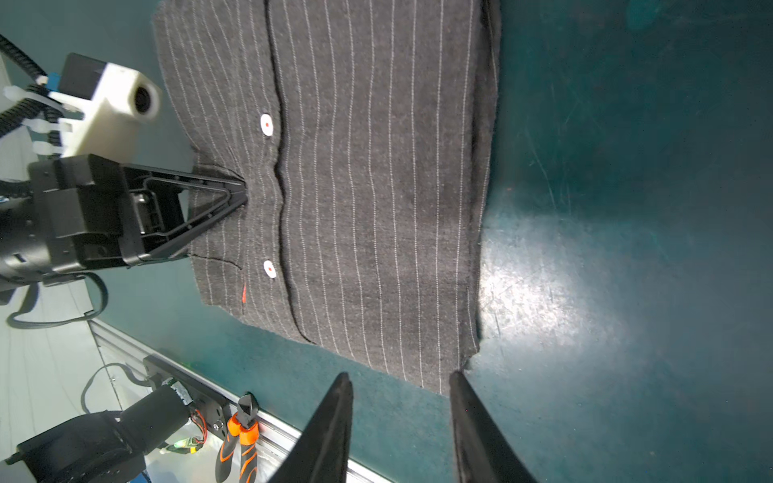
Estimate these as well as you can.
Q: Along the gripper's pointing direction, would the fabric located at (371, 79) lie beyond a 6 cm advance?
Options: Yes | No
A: Yes
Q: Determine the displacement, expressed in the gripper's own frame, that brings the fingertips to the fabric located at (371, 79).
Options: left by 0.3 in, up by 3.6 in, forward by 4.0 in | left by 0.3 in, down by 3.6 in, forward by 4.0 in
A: left by 0.3 in, up by 3.6 in, forward by 4.0 in
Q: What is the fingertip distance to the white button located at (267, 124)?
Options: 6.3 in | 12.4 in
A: 6.3 in
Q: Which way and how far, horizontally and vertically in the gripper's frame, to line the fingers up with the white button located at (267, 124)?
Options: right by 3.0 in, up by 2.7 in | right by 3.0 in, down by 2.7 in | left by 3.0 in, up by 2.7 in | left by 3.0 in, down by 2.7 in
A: left by 3.0 in, up by 2.7 in
